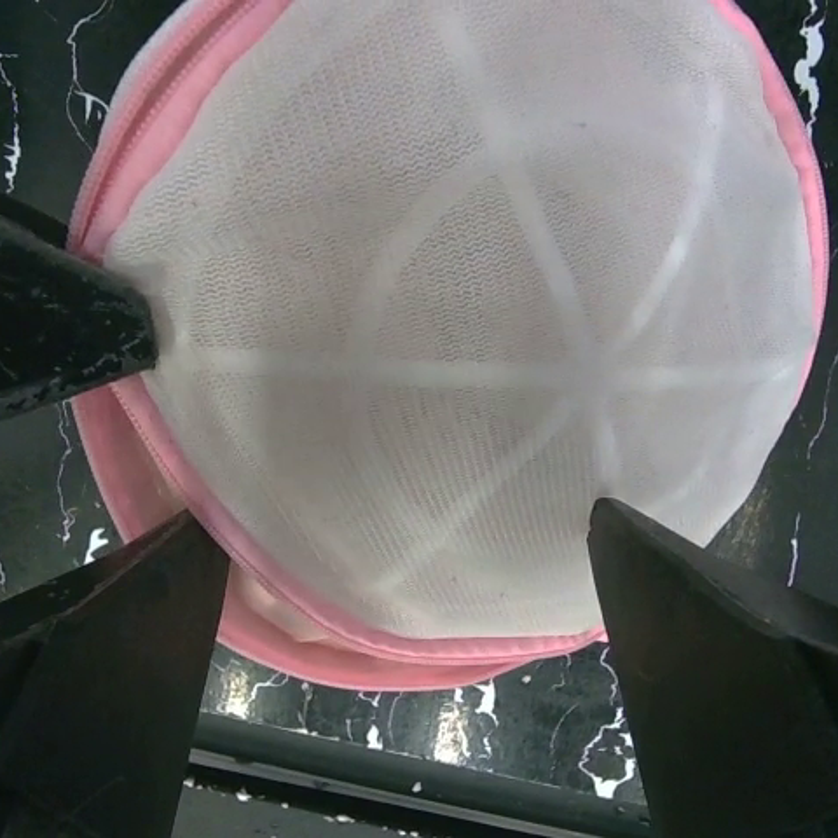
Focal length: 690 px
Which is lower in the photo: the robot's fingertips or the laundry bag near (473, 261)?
The robot's fingertips.

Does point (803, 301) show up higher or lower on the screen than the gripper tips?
Higher.

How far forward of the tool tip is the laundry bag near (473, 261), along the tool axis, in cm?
Approx. 1.3 centimeters.

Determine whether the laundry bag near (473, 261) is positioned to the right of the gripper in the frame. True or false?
True.

